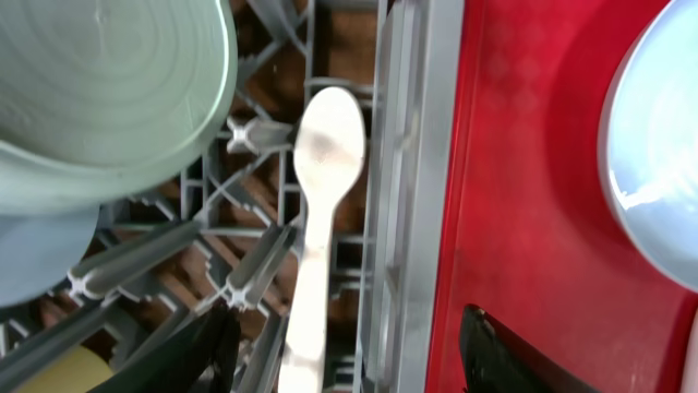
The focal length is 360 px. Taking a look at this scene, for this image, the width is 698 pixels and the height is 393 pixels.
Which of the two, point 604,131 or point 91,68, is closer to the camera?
point 91,68

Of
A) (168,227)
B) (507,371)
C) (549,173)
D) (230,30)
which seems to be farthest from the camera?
(549,173)

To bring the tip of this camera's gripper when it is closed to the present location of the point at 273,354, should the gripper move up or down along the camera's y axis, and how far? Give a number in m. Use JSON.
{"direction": "down", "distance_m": 0.041}

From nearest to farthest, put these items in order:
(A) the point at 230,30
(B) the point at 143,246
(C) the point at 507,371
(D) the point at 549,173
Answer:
(C) the point at 507,371 < (A) the point at 230,30 < (B) the point at 143,246 < (D) the point at 549,173

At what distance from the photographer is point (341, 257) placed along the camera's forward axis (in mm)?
198

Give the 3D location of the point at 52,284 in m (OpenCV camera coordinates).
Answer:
(-0.133, 0.039, 0.156)

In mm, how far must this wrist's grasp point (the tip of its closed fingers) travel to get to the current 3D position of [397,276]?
39

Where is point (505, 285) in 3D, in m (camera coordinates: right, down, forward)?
(0.094, 0.053, 0.212)

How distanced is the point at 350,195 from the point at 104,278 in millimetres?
120

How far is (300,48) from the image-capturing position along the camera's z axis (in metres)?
0.181

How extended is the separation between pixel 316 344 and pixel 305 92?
12.6cm

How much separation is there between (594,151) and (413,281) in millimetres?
160

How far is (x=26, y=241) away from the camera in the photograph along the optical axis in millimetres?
129

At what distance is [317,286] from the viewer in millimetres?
171

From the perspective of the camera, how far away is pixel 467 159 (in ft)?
0.656

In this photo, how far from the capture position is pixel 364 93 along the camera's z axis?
0.187 metres

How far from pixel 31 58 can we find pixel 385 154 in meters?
0.109

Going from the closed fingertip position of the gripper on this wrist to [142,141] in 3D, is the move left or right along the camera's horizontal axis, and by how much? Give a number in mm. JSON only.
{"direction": "left", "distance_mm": 61}

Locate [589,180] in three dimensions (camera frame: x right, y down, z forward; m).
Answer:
(0.138, -0.010, 0.203)

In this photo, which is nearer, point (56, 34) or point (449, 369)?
point (56, 34)

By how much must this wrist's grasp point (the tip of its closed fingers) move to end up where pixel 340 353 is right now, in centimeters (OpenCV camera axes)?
(-0.4, 5.6, 10.8)

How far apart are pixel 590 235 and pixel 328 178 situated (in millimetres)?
161

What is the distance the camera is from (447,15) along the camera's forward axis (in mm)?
97

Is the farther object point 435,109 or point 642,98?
point 642,98

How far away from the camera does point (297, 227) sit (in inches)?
7.52

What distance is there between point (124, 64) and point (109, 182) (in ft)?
0.110

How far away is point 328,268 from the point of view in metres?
0.172
